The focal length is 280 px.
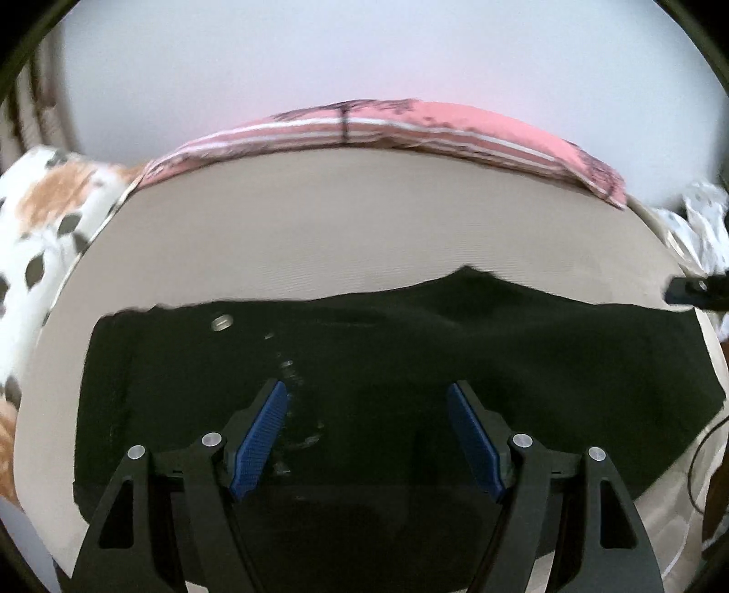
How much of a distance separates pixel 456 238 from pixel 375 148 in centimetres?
23.8

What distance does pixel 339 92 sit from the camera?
18.29 inches

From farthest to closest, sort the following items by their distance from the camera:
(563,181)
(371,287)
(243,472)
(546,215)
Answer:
(563,181) > (546,215) > (371,287) > (243,472)

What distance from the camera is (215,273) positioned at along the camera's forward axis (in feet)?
0.723

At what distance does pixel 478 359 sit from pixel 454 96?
0.595 m

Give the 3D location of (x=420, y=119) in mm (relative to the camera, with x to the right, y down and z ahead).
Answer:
(83, -290, 355)

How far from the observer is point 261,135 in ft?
1.191

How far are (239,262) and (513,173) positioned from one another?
0.444 metres

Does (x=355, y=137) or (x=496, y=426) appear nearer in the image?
(x=496, y=426)

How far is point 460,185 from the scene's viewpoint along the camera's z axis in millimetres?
338

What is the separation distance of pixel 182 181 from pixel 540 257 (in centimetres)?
51.9

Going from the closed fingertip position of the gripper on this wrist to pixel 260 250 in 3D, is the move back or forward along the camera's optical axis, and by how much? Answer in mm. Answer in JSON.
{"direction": "forward", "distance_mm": 108}

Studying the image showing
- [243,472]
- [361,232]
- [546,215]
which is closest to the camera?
[243,472]

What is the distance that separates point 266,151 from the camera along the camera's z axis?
0.384 metres

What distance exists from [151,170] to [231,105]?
0.244 meters

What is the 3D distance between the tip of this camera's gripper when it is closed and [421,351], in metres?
0.034

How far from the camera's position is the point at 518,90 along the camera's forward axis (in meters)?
0.414

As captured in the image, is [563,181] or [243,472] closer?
[243,472]

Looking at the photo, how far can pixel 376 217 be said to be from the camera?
27.7 cm

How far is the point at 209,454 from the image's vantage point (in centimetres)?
6.2

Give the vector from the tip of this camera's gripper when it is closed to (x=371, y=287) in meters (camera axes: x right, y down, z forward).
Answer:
(0.004, -0.051, 0.082)

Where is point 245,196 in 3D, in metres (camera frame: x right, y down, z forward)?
(-0.150, -0.138, 0.305)

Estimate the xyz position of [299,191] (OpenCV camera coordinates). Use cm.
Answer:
(-8.0, -14.0, 30.9)

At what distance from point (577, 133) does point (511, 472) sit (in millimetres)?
805

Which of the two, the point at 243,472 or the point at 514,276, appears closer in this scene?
the point at 243,472

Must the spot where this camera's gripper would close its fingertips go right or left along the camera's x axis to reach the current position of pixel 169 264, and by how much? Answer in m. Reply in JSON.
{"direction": "left", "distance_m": 0.196}

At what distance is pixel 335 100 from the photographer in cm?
47.7
